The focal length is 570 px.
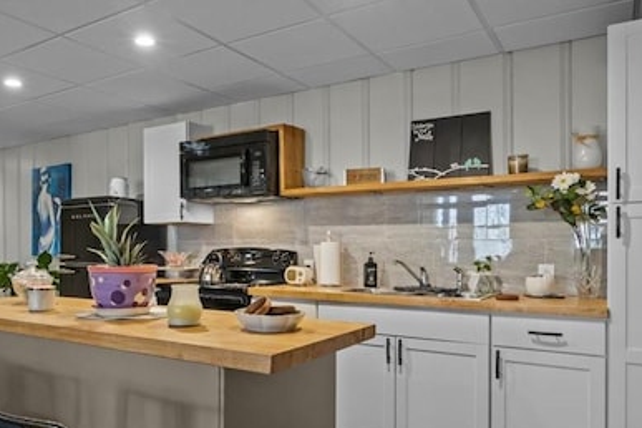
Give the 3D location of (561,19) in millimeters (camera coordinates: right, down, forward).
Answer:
(1208, -987, 3244)

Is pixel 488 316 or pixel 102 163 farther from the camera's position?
pixel 102 163

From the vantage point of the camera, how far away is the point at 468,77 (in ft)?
12.5

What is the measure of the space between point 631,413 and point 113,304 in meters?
2.29

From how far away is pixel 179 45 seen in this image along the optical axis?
3.36 m

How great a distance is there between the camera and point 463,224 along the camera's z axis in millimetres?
3757

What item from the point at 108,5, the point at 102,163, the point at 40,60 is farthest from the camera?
the point at 102,163

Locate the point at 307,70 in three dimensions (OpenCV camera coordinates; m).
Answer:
(-0.10, -0.94, 3.89)

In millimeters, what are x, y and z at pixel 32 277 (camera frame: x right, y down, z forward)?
(-1163, 254, 2157)

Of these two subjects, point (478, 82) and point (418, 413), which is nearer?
point (418, 413)

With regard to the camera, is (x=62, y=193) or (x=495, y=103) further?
(x=62, y=193)

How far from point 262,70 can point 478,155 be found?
147 centimetres

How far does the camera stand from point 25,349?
74.4 inches

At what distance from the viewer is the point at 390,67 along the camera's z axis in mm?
3890

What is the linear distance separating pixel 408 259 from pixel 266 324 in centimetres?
241

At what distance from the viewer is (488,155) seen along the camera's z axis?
12.1 ft

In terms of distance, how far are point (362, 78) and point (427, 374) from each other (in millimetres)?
2067

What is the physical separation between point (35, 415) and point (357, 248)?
2.57m

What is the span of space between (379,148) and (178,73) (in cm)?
145

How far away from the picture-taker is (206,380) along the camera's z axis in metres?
1.45

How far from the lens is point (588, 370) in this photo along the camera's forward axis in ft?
9.07

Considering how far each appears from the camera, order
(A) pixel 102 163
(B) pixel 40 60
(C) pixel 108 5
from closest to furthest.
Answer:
(C) pixel 108 5, (B) pixel 40 60, (A) pixel 102 163

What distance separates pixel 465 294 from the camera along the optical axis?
3488 millimetres
